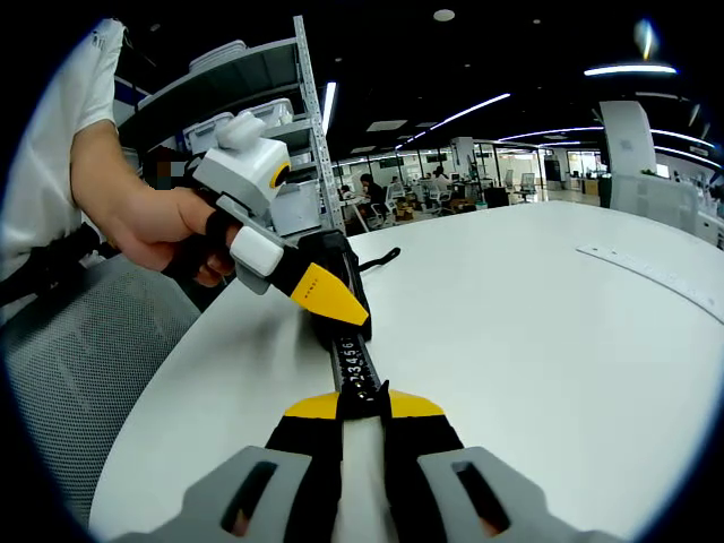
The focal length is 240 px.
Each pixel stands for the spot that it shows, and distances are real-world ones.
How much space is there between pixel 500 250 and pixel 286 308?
30.4 centimetres

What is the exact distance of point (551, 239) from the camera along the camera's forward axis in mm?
311

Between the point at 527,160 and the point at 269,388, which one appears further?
the point at 527,160

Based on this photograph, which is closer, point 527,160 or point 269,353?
point 269,353

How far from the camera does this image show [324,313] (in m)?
0.162

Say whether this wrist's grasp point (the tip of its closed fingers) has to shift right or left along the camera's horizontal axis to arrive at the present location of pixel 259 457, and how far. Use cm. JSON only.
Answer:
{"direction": "left", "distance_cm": 3.6}

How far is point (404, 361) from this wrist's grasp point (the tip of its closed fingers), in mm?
36

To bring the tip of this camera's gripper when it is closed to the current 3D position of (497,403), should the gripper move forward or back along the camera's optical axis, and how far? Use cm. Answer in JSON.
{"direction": "back", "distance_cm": 2.5}

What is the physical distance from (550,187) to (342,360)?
629.1 centimetres

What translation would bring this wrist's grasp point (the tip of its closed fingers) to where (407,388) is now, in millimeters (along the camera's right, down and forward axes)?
(20, 2, 3)

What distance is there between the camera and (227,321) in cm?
27.0

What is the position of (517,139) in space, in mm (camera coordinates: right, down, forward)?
(3993, -3704, 4576)

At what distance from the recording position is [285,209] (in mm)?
1153

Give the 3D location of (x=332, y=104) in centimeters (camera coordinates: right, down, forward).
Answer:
(-53.7, -275.1, 299.6)

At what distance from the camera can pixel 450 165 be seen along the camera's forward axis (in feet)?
16.999

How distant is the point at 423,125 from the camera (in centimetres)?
457.3

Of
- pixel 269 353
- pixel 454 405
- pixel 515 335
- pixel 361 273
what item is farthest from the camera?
pixel 361 273

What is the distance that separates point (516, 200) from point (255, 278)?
5.471 meters

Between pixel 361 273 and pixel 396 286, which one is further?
pixel 361 273

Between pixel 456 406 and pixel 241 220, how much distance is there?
0.590 ft

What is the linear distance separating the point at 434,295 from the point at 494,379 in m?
0.121

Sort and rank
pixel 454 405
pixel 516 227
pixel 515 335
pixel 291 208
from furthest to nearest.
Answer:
pixel 291 208 > pixel 516 227 > pixel 515 335 > pixel 454 405

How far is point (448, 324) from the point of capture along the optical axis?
0.593 feet

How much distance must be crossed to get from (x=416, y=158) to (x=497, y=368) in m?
6.090

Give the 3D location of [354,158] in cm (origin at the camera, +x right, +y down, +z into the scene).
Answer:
(-28.3, -295.4, 531.8)

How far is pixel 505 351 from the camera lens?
13.5cm

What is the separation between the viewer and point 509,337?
0.145 metres
